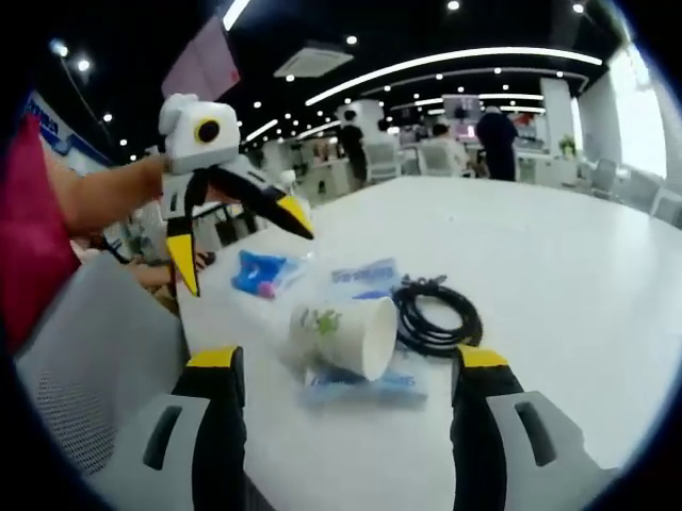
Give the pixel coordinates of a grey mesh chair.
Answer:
[75,362]

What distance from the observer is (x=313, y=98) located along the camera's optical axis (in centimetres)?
440.1

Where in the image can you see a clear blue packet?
(362,279)

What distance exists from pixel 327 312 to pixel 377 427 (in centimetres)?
10.8

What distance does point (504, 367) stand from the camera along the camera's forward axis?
2.51 inches

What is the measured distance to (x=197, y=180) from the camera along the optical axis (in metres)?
0.186

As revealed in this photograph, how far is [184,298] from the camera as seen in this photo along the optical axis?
1.271 ft

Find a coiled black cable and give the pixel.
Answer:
(437,317)

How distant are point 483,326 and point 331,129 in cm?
566.4

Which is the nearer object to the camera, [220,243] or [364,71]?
[220,243]

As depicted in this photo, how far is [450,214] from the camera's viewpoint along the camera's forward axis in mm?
537

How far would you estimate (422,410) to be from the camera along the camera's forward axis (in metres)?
0.143

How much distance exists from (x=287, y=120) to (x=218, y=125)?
17.972ft

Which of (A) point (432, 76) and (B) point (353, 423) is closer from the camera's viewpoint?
(B) point (353, 423)

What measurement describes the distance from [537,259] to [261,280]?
1.567 feet

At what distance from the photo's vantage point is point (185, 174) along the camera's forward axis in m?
0.170

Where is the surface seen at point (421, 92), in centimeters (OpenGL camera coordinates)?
(191.7, 400.8, -442.7)

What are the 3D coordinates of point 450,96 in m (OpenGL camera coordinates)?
(1.492, 2.205, -2.405)

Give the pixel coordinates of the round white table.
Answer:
(554, 266)

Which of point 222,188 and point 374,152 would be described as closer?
point 222,188

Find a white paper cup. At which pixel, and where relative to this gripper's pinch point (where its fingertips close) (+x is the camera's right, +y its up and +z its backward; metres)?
(343, 335), offset (-0.012, -0.007, -0.032)

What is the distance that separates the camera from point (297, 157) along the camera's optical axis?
4.929 m
